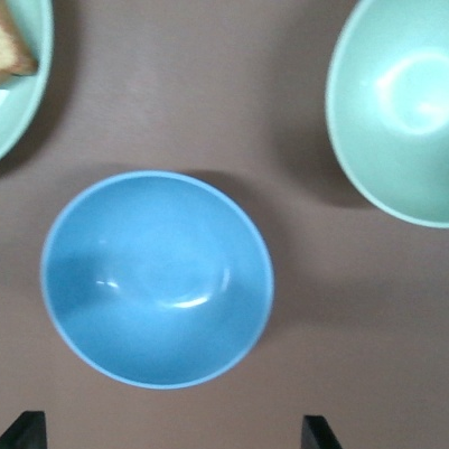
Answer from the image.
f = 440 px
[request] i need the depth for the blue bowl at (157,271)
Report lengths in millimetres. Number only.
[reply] 304
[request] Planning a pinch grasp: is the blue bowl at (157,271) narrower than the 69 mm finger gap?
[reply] no
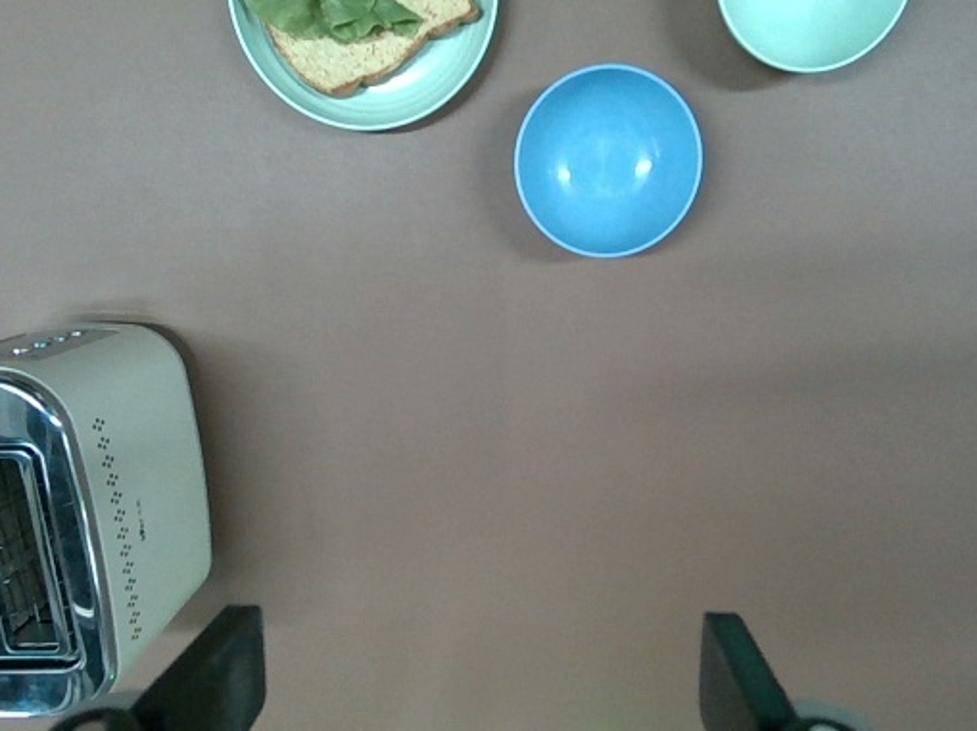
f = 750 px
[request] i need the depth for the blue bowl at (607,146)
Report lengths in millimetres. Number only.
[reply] 580
